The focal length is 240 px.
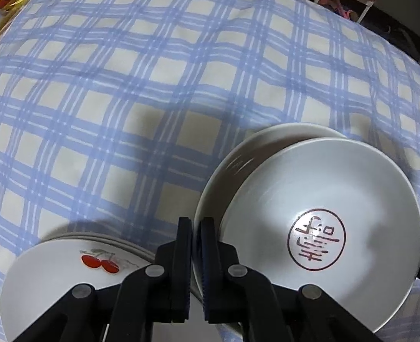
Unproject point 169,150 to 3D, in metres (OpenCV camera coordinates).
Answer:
(-0.031, -0.016, 0.181)

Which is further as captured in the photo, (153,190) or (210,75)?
(210,75)

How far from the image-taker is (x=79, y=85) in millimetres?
190

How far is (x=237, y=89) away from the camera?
194 mm

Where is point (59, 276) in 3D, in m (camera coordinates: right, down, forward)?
(-0.116, 0.083, 0.144)

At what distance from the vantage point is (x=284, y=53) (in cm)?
21.9

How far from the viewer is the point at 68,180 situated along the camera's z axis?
0.172 m

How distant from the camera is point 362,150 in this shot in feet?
0.372

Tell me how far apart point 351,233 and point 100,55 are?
27.0cm

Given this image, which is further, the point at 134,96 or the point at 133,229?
the point at 134,96

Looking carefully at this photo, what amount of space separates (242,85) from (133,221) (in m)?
0.143

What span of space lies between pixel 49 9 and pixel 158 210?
333 mm

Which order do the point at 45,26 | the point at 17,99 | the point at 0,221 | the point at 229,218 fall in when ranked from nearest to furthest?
the point at 229,218, the point at 0,221, the point at 17,99, the point at 45,26

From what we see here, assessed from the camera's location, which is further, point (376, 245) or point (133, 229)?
point (133, 229)

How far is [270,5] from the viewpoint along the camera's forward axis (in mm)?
236

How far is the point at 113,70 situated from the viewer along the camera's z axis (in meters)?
0.199

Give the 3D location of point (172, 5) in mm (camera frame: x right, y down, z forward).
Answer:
(-42, -195, 229)

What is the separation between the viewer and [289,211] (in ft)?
0.454

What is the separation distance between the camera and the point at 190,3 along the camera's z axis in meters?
0.231

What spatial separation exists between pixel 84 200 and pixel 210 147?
4.33 inches

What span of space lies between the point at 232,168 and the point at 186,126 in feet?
0.244

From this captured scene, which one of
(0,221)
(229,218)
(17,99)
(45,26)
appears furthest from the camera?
(45,26)

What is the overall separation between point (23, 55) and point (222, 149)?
0.270 metres
